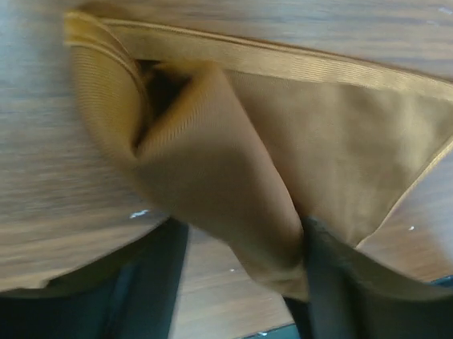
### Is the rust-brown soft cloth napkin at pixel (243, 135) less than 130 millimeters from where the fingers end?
Yes

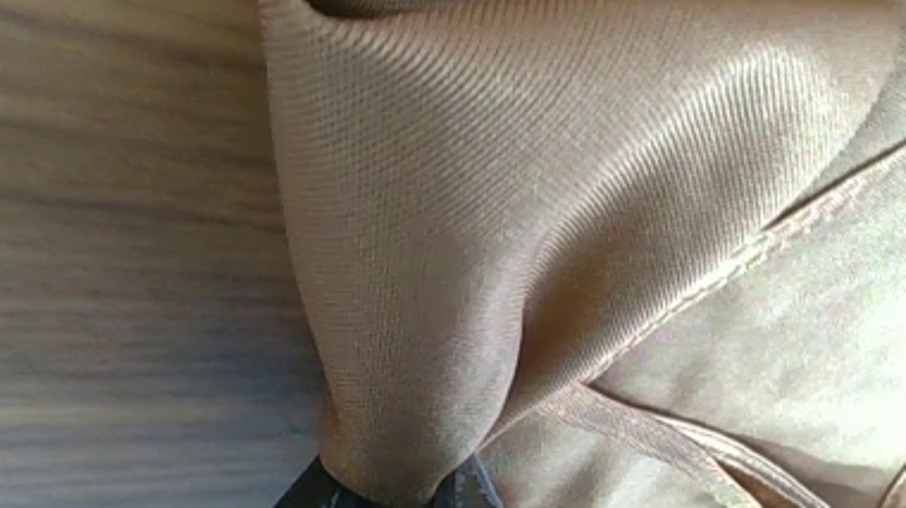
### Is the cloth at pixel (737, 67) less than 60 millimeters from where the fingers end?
No

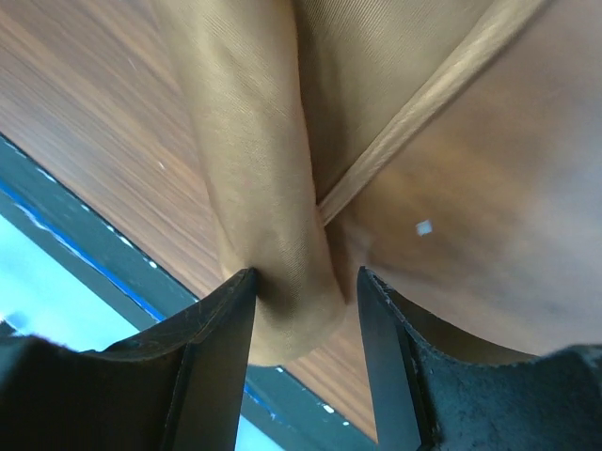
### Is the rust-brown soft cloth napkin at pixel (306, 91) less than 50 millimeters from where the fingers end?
No

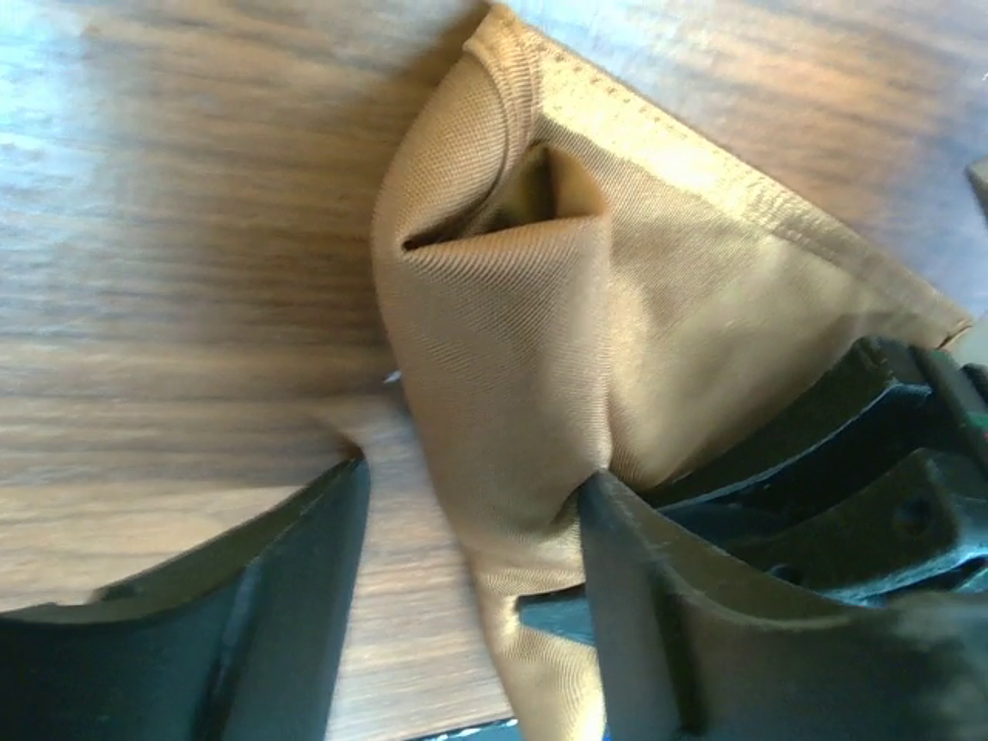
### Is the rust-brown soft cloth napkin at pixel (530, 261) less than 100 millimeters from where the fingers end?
Yes

